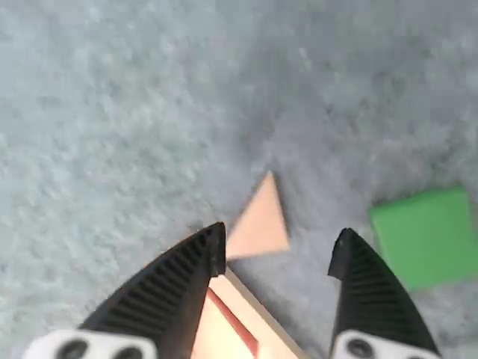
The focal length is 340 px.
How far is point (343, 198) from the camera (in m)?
0.148
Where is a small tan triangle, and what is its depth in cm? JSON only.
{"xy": [259, 232], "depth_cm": 15.4}
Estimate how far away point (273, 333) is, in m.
0.155
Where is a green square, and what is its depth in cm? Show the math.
Pixel: (423, 231)
Edges: (416, 195), (438, 283)
Size in pixels = √((438 − 416)² + (283 − 195)²) = 91 px
Real size ≈ 3.8 cm
Distance from the camera = focal length × real size ÷ size in pixels = 340 × 3.8 ÷ 91 = 14.2 cm
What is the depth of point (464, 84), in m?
0.131
